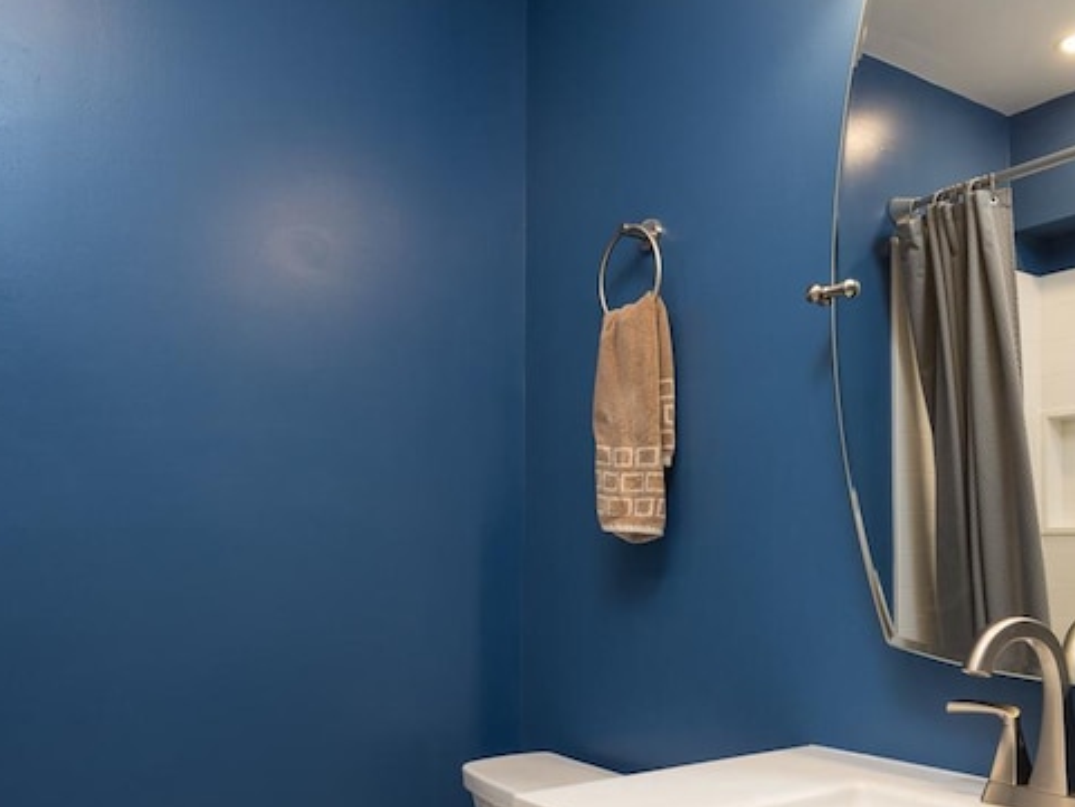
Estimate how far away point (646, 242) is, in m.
1.72
